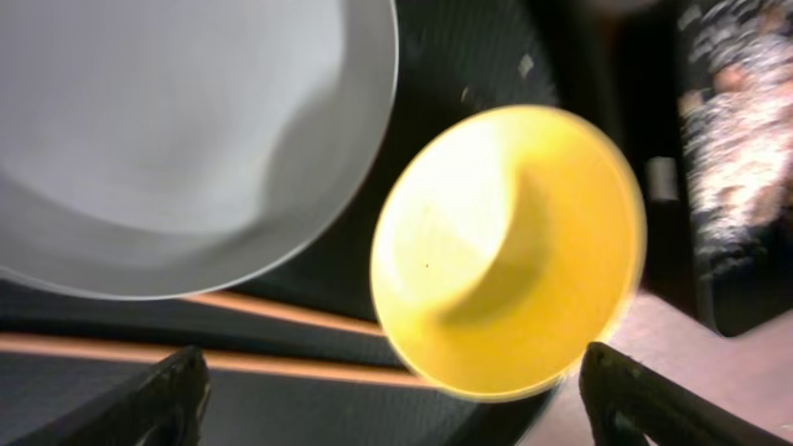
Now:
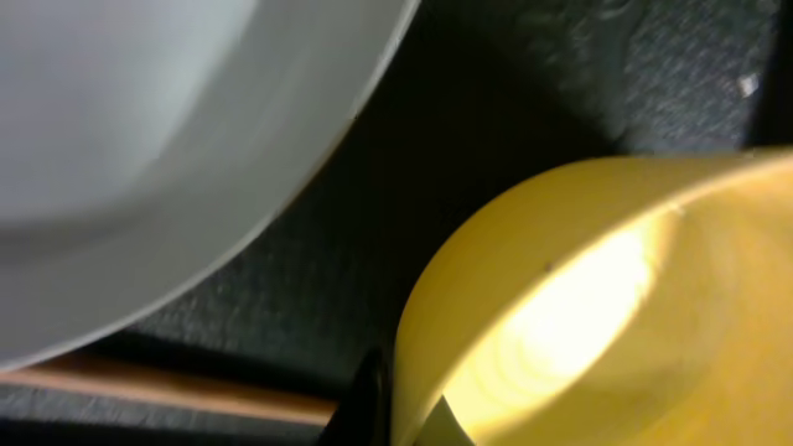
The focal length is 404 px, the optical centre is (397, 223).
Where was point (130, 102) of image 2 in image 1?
[275, 175]
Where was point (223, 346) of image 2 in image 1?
[310, 293]
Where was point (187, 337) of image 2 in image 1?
[293, 289]
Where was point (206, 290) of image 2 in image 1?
[302, 262]
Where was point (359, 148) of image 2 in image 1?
[371, 187]
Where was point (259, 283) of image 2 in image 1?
[327, 257]
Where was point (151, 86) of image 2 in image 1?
[283, 168]
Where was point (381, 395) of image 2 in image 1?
on the gripper
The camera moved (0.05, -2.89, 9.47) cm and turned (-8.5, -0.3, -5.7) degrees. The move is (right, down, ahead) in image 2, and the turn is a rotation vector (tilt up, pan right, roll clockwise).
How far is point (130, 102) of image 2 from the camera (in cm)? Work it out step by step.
In image 1: (275, 175)
Lens distortion: small
Without the rotation = (275, 175) rotated by (8.5, 0.3, 5.7) degrees = (282, 101)
Disparity in x = 282 - 130 = 152 px
Pixels from centre = 282 - 397 = -115 px
Depth = (focal length × move right - pixels from centre × move ahead) / disparity = (404 × 0.05 - (-115) × 9.47) / 152 = (20.2 - (-1089.05)) / 152 = 1109.25 / 152 = 7.3 cm
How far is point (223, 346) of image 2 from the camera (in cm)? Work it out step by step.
In image 1: (310, 293)
Lens distortion: small
Without the rotation = (310, 293) rotated by (8.5, 0.3, 5.7) degrees = (310, 224)
Disparity in y = 224 - 346 = -122 px
Pixels from centre = 224 - 223 = 1 px
Depth = (focal length × move down - pixels from centre × move ahead) / disparity = (404 × (-2.89) - 1 × 9.47) / (-122) = (-1167.56 - 9.47) / (-122) = -1177.03 / (-122) = 9.6 cm
